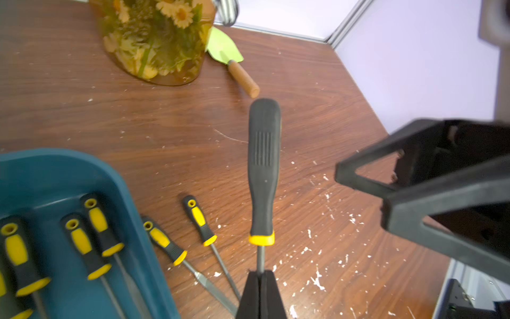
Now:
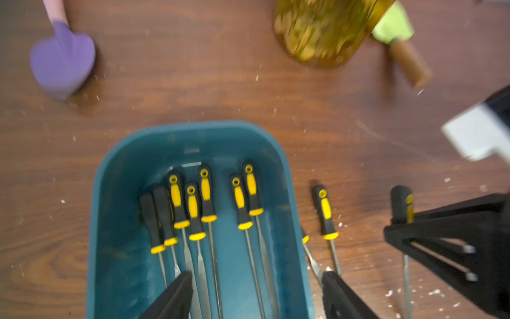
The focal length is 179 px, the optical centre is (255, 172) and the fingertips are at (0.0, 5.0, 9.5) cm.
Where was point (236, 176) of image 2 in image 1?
[72, 217]
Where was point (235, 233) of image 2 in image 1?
[86, 286]
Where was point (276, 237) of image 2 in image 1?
[146, 268]
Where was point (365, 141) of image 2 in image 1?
[226, 145]
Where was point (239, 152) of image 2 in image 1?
[73, 185]
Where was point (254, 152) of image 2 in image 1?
[92, 183]
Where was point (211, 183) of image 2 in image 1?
[29, 237]
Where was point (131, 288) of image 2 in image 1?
out of view
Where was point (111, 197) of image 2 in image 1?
out of view
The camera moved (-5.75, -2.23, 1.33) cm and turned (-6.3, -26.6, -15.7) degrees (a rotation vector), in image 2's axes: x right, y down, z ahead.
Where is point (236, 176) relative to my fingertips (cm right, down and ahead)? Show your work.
Match in image 1: (72, 217)
Lens distortion: small
Without the rotation = (72, 217) rotated by (6.3, 26.6, 15.7) degrees = (192, 160)
Parallax in x = 192 - 236 = -44 px
Pixels from centre = 192 - 255 = -63 px
Depth = (focal length * move right - pixels from centre * move ahead) / parallax = (179 * (-5.75) - (-63) * 1.33) / (-44) = (-1029.25 - (-83.79)) / (-44) = -945.46 / (-44) = 21.5 cm
Right of the camera = (x - centre x) * depth / focal length = (236 - 255) * 21.5 / 179 = -2.3 cm
Down from the camera = (y - centre y) * depth / focal length = (176 - 172) * 21.5 / 179 = 0.5 cm
From the fingertips = (right, down, depth) - fingertips = (-2.3, 0.5, 21.5) - (0.0, 5.0, 9.5) = (-2.3, -4.5, 12.0) cm
Would closing now pinch that exact spot? no
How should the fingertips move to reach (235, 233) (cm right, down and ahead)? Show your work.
Match in image 1: (86, 286)
Lens distortion: small
Without the rotation = (86, 286) rotated by (6.3, 26.6, 15.7) degrees = (190, 210)
Parallax in x = 190 - 235 = -45 px
Pixels from centre = 190 - 255 = -65 px
Depth = (focal length * move right - pixels from centre * move ahead) / parallax = (179 * (-5.75) - (-65) * 1.33) / (-45) = (-1029.25 - (-86.45)) / (-45) = -942.8 / (-45) = 21.0 cm
Right of the camera: about -2.3 cm
Down from the camera: about 6.6 cm
From the fingertips = (right, down, depth) - fingertips = (-2.3, 6.6, 21.0) - (0.0, 5.0, 9.5) = (-2.3, 1.6, 11.5) cm
Would closing now pinch that exact spot? no
